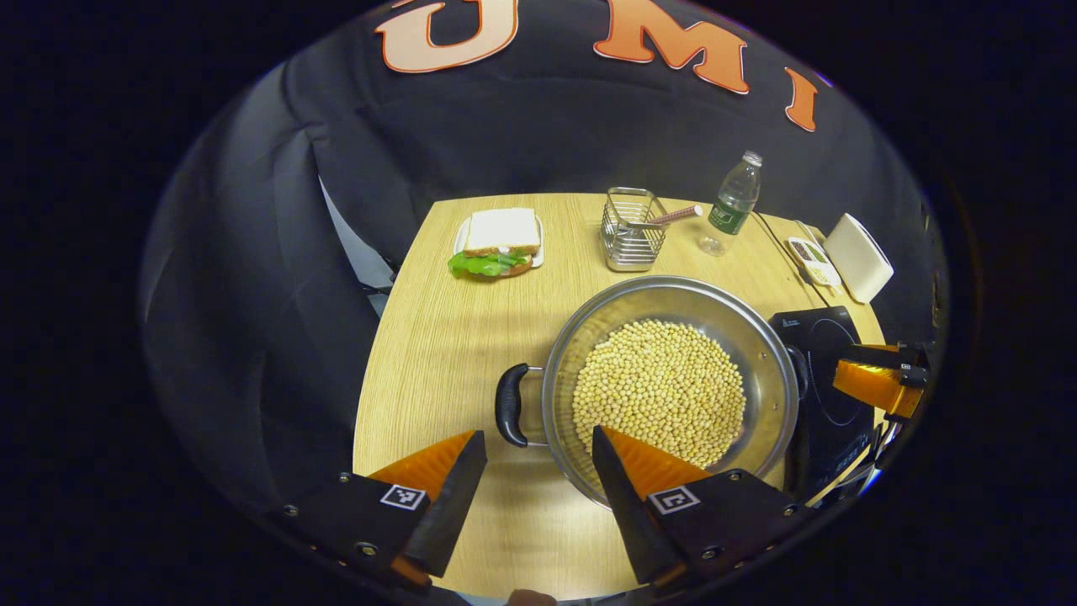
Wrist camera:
Does a 0.07m opening suffice to grasp the sandwich across its width? Write 1 for yes and 0 for no. 0
Along the viewing direction, how far away is the sandwich, in m? 0.330m.
At what distance from the camera does the pot appear, in m? 0.271m.
Compute the depth of the small tray at (536, 257) in camera coordinates. Measure in m. 0.361m.
